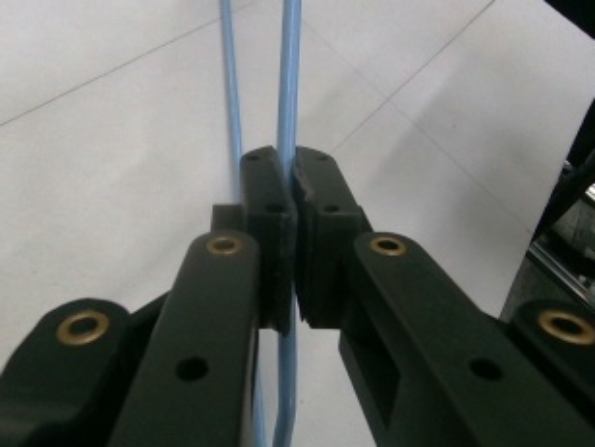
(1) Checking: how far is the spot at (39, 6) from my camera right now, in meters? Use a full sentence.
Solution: The camera sees the spot at (39, 6) at a depth of 0.172 m.
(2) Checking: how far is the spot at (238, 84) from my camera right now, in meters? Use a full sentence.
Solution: The camera sees the spot at (238, 84) at a depth of 0.201 m.
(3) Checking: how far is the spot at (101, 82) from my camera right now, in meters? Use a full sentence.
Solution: The camera sees the spot at (101, 82) at a depth of 0.169 m.
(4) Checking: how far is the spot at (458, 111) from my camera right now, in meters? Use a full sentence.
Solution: The camera sees the spot at (458, 111) at a depth of 0.264 m.
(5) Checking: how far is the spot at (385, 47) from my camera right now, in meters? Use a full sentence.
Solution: The camera sees the spot at (385, 47) at a depth of 0.264 m.
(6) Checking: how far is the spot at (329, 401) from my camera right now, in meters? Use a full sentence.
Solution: The camera sees the spot at (329, 401) at a depth of 0.152 m.
